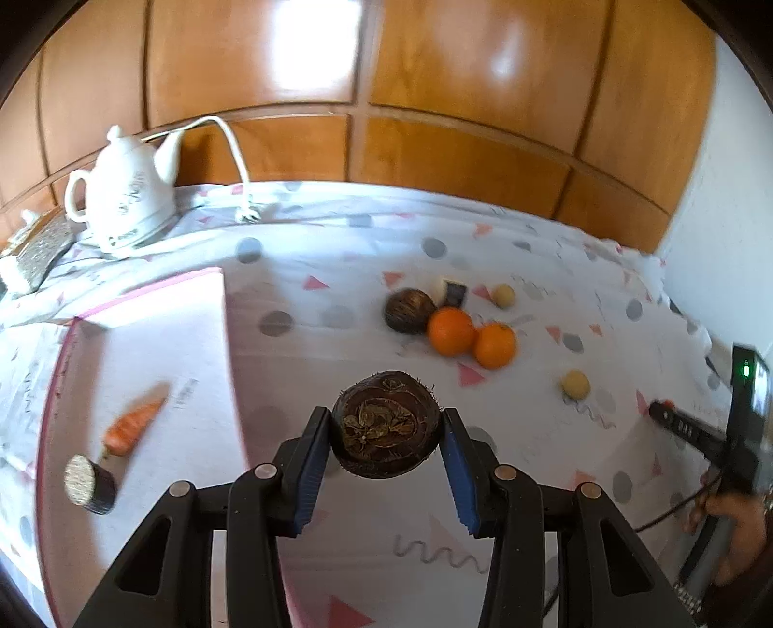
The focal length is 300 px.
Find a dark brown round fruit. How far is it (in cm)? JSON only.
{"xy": [387, 426], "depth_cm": 10.0}
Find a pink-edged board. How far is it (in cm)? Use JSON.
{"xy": [159, 336], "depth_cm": 20.6}
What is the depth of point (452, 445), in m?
0.09
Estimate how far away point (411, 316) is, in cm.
24.3
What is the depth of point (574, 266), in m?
0.37
